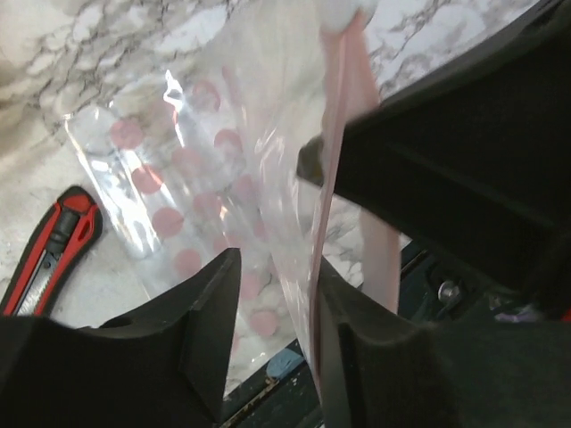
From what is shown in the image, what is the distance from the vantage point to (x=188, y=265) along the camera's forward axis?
308 mm

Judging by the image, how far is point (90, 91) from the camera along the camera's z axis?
281 mm

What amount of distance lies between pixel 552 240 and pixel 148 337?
8.7 cm

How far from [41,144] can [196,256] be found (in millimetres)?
149

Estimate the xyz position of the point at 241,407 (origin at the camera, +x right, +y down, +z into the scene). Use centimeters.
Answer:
(-4.4, 17.9, 32.8)

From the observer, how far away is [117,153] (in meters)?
0.288

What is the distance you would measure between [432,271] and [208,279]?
346 millimetres

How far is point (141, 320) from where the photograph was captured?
0.075m

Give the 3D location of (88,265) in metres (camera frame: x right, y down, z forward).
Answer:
(-0.162, 0.038, 0.281)

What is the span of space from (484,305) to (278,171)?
301mm

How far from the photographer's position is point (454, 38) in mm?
408

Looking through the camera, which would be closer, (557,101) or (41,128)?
(557,101)

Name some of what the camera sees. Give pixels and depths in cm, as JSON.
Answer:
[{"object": "zipper", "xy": [335, 161], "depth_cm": 11.1}]

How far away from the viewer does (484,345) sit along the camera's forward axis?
33 millimetres

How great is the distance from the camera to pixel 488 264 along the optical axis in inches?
3.72

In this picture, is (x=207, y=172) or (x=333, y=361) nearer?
(x=333, y=361)

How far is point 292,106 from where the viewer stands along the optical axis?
33.9 centimetres

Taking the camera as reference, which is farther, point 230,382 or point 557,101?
point 230,382
